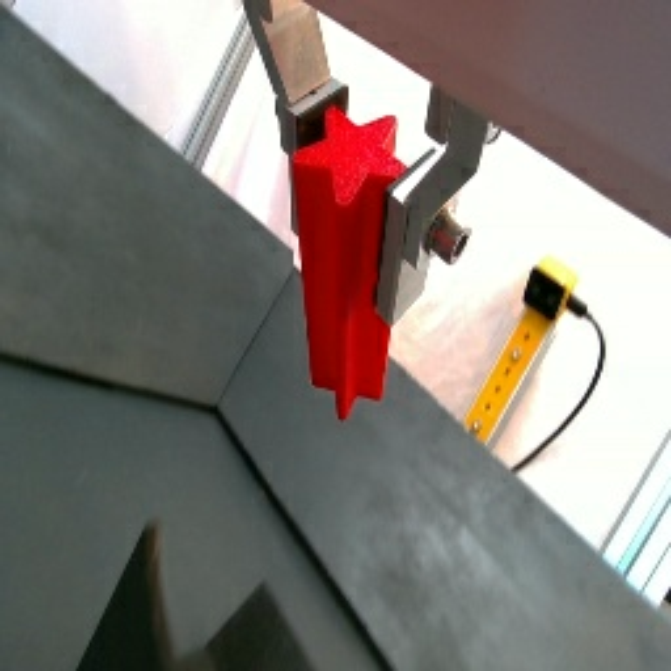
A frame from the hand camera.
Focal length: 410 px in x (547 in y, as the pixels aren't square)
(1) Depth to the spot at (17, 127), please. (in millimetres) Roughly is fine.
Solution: 315
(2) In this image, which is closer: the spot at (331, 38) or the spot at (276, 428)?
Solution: spot at (276, 428)
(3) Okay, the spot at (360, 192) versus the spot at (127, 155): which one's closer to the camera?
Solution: spot at (360, 192)
